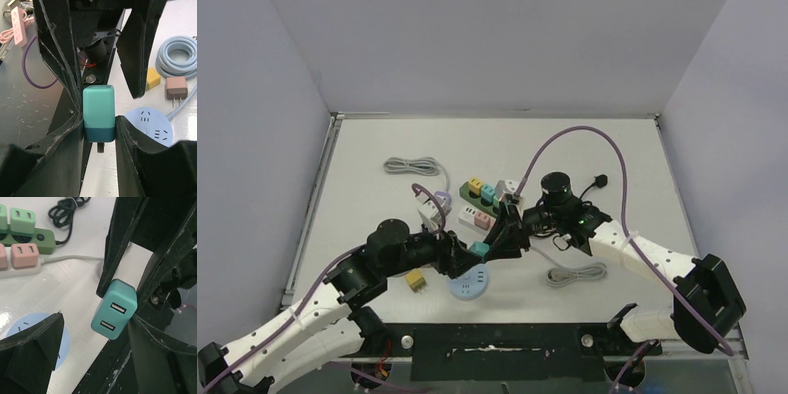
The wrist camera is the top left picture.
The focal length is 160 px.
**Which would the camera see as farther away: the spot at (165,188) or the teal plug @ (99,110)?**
The teal plug @ (99,110)

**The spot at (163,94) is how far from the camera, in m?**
0.361 metres

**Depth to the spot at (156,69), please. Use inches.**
15.7 inches

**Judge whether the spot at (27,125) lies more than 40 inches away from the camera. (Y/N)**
N

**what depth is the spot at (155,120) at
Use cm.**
31.1 centimetres

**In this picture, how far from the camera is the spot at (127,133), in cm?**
9.4 centimetres

